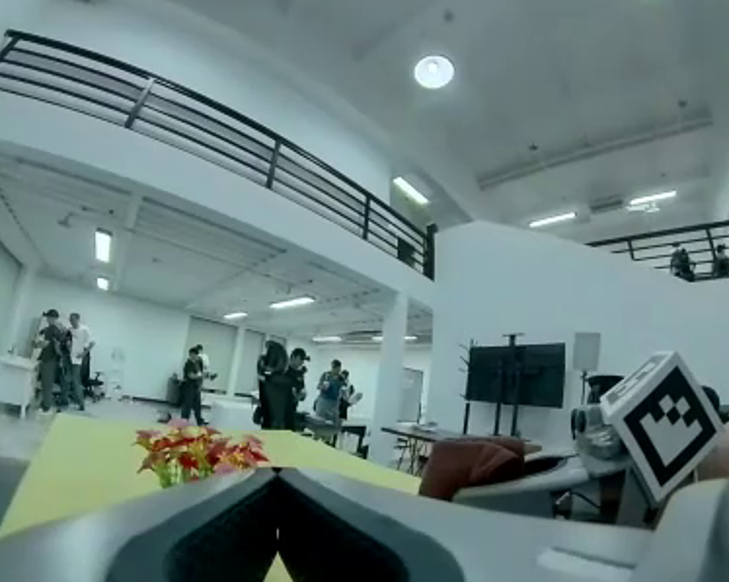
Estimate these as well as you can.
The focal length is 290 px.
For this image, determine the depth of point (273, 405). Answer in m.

1.50 metres.

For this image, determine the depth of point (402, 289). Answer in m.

4.33 metres.

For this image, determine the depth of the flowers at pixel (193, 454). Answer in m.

0.26 metres.

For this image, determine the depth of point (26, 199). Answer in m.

2.08 metres.

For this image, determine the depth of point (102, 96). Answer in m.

1.80 metres.

